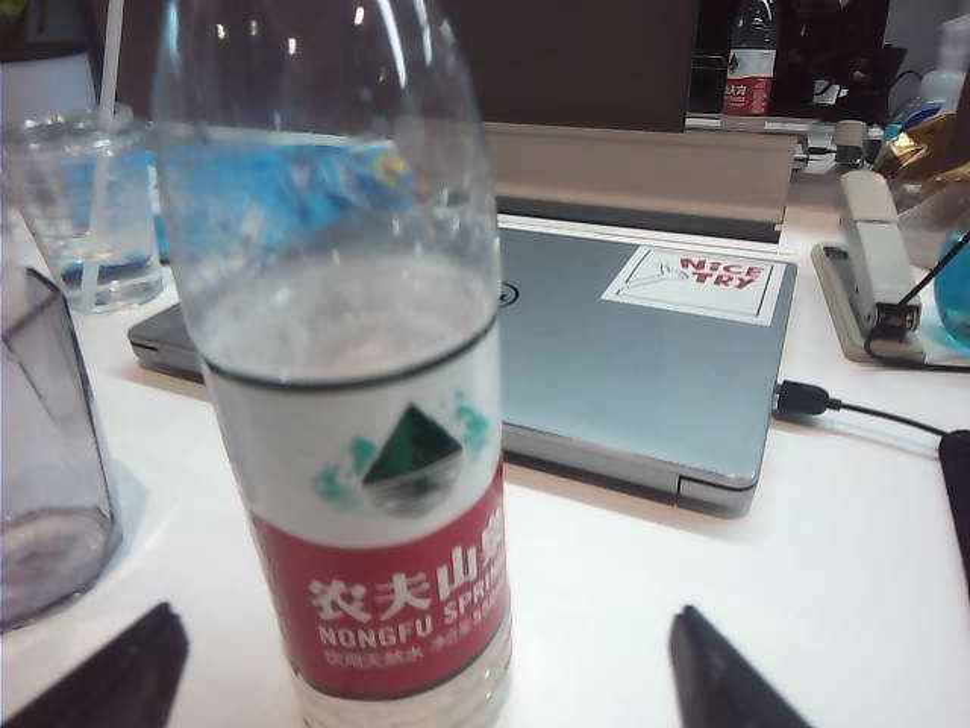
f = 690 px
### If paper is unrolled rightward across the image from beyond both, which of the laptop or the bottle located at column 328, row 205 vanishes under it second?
The laptop.

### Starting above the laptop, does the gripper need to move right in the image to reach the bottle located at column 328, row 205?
No.

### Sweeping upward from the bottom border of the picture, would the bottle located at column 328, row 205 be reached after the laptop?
Yes.

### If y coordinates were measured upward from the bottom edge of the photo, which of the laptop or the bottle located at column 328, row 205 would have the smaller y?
The laptop.

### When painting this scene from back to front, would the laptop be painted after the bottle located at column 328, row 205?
No.

